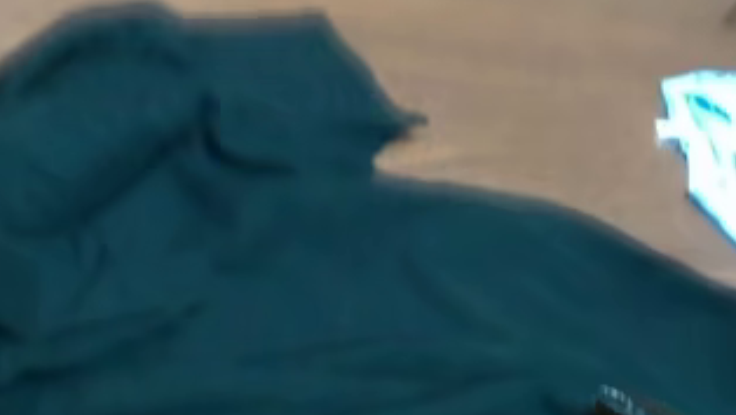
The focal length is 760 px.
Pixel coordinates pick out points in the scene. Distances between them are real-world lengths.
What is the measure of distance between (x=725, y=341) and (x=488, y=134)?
207mm

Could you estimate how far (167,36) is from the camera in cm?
49.8

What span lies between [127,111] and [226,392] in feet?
0.57

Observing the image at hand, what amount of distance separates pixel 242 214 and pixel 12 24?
205 millimetres

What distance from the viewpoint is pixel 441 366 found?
0.42 metres

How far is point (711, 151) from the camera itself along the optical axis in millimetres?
752

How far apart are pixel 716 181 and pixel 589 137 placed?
0.386 feet

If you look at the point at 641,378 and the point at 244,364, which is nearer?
the point at 244,364

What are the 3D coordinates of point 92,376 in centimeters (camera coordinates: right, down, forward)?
(-12.0, 7.4, 32.2)

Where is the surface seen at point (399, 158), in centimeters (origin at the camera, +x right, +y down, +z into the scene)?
(2.0, -3.5, 54.5)

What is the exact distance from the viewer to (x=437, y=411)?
0.40 metres

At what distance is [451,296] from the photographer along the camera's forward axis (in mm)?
464

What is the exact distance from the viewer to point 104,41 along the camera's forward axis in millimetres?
442

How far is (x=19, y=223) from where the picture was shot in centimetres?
34.2

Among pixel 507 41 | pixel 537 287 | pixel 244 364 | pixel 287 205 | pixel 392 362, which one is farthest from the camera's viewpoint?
pixel 507 41

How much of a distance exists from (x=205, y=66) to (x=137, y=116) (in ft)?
0.31

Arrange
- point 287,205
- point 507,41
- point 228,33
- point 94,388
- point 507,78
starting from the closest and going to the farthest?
1. point 94,388
2. point 287,205
3. point 228,33
4. point 507,78
5. point 507,41

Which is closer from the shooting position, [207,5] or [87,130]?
[87,130]

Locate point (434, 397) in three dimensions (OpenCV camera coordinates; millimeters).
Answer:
(31, 94, 404)

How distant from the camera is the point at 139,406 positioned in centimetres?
32.1

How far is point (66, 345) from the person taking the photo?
1.064ft

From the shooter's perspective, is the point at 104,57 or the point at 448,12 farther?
the point at 448,12

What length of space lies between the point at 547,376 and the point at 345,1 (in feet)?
1.24
